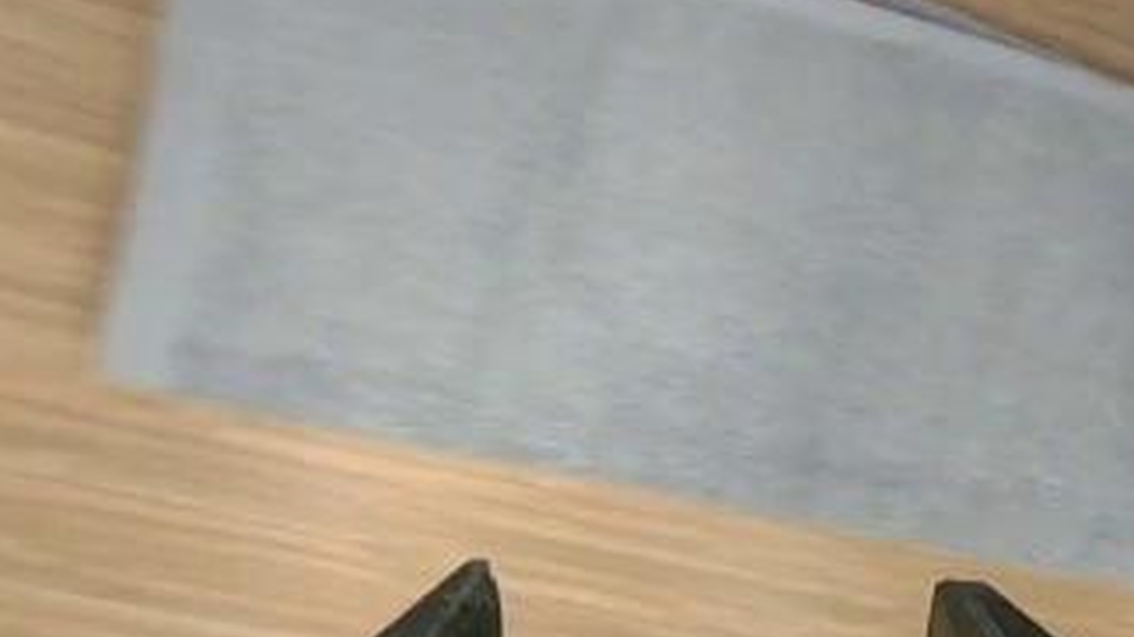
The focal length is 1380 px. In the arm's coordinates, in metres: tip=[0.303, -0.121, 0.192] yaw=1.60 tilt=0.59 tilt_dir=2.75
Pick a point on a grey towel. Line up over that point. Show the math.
Grey towel: at (547, 166)
Where the gripper would land: (524, 262)
Gap right in the picture ~ 0.006 m
Gap up in the picture ~ 0.022 m
Picture right, in the arm's axes = (cos(yaw), sin(yaw)) = (cos(1.60), sin(1.60)) = (-0.029, 1.000)
Picture up, in the arm's axes = (-sin(yaw), cos(yaw)) = (-1.000, -0.029)
Move = gap right * picture right + gap up * picture up = 0.006 * (-0.029, 1.000) + 0.022 * (-1.000, -0.029) = (-0.022, 0.005) m
Goal = tip + move = (0.303, -0.121) + (-0.022, 0.005) = (0.281, -0.116) m
Length of the move = sqrt((-0.022)**2 + 0.005**2) = 0.023 m
Lined up before the move (within 0.02 m)? 0.023 >= 0.02, so no
